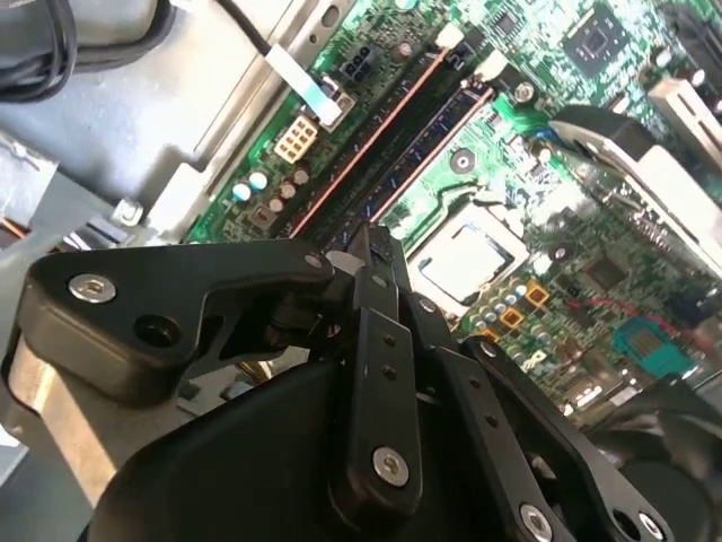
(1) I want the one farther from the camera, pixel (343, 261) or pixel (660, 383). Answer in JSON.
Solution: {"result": "pixel (660, 383)"}
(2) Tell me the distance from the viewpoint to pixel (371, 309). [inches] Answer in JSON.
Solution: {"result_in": 4.0}
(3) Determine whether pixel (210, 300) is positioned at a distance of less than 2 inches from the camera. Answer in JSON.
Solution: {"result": false}
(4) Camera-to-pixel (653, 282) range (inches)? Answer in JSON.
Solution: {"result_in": 9.7}
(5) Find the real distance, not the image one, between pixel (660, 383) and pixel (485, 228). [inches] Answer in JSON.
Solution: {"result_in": 4.4}
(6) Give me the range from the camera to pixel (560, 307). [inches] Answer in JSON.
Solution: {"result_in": 10.0}
